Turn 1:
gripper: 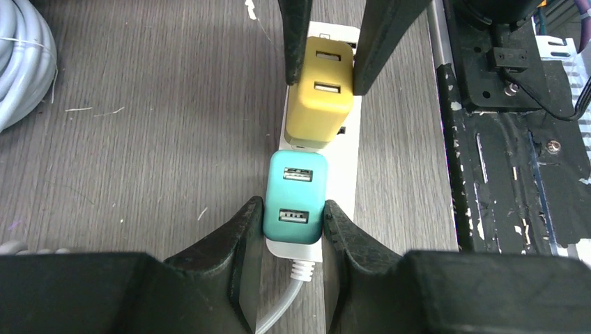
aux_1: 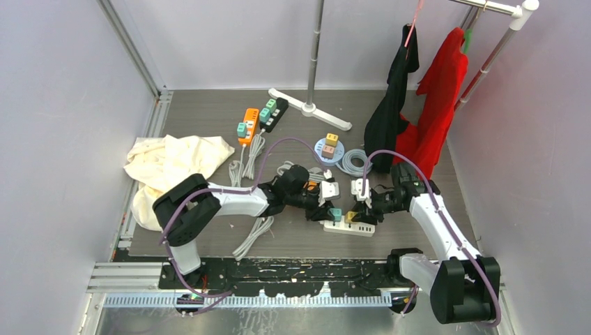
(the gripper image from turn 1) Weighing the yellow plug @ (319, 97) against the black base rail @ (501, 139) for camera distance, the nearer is the yellow plug.
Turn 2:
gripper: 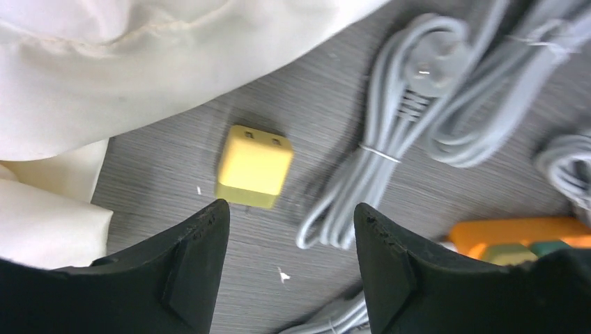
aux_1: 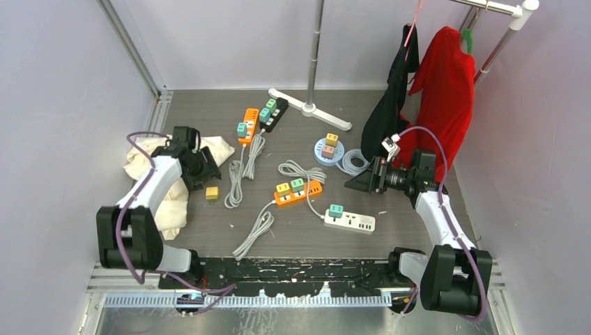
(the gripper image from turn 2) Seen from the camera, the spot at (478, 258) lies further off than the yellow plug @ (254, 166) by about 8.5 centimeters.
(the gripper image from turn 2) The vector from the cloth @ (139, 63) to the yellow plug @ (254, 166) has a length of 8.4 centimeters.
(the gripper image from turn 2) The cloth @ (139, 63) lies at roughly 12.1 centimeters from the camera.
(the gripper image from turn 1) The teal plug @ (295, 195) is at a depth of 12.8 centimeters.
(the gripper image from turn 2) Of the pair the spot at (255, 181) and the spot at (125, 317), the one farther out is the spot at (255, 181).
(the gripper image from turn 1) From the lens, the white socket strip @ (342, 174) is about 18.3 centimeters away.
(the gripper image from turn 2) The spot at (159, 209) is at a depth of 21.6 centimeters.
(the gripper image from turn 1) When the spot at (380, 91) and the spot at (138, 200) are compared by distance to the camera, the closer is the spot at (138, 200).
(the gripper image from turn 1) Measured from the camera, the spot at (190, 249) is 8.5 centimeters away.
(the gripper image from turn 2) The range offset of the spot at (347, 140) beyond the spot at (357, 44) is 3.4 centimeters.
